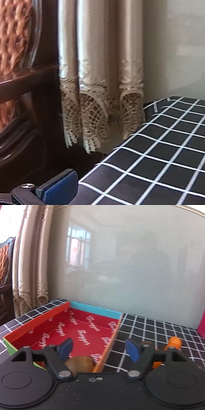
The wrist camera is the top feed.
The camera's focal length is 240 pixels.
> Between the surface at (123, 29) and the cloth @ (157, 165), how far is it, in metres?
0.365 metres
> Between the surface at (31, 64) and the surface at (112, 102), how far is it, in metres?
0.251 metres
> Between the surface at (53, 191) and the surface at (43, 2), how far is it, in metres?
0.626 metres
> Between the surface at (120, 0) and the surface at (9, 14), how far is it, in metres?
0.382 metres
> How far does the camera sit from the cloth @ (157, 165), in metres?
0.297 metres
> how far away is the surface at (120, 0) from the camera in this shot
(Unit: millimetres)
539 millimetres
